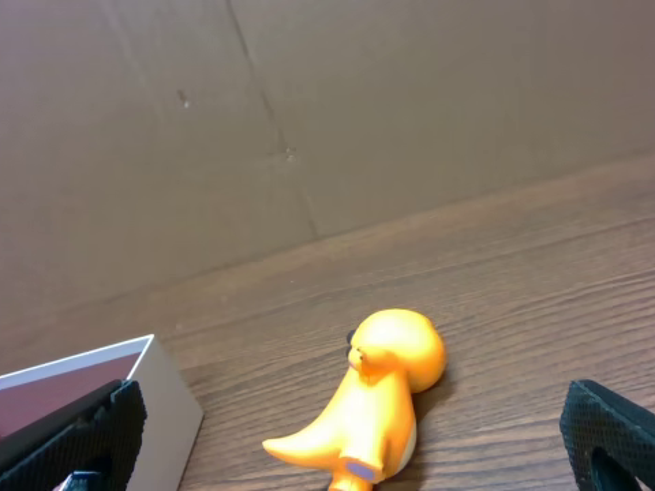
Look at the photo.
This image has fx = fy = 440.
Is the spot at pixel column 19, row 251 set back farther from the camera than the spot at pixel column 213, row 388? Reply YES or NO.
YES
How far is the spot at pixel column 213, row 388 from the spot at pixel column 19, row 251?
0.46 meters
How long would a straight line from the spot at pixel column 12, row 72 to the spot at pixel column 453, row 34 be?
0.55 meters
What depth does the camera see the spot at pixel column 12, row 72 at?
0.57 meters
